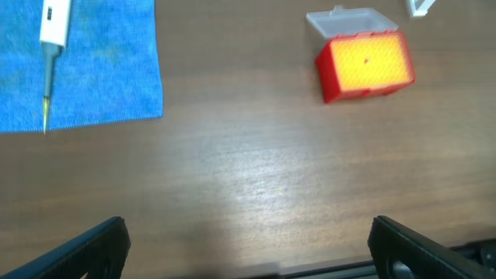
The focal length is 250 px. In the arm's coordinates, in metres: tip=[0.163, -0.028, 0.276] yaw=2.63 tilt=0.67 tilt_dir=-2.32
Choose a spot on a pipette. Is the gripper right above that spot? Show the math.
Pipette: at (54, 23)
Where the gripper would land: (220, 198)
Error right in the image: about -0.257 m
Error up in the image: about 0.250 m
Image right, in the arm's axes = (cos(yaw), sin(yaw)) = (cos(2.63), sin(2.63)) = (-0.872, 0.490)
Image up, in the arm's axes = (-sin(yaw), cos(yaw)) = (-0.490, -0.872)
Move = error right * image right + error up * image up = -0.257 * (-0.872, 0.490) + 0.250 * (-0.490, -0.872) = (0.102, -0.344) m
Target = tip + move = (0.163, -0.028) + (0.102, -0.344) = (0.265, -0.372) m
Distance to move = sqrt(0.102^2 + (-0.344)^2) = 0.359 m
Lined up (within 0.02 m)? 0.359 >= 0.02, so no
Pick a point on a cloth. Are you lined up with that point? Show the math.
Cloth: at (108, 70)
Where the gripper would land: (220, 198)
Error right in the image: about -0.180 m
Error up in the image: about 0.190 m
Image right, in the arm's axes = (cos(yaw), sin(yaw)) = (cos(2.63), sin(2.63)) = (-0.872, 0.490)
Image up, in the arm's axes = (-sin(yaw), cos(yaw)) = (-0.490, -0.872)
Move = error right * image right + error up * image up = -0.180 * (-0.872, 0.490) + 0.190 * (-0.490, -0.872) = (0.064, -0.254) m
Target = tip + move = (0.163, -0.028) + (0.064, -0.254) = (0.227, -0.282) m
Distance to move = sqrt(0.064^2 + (-0.254)^2) = 0.262 m
Lined up (within 0.02 m)? 0.262 >= 0.02, so no
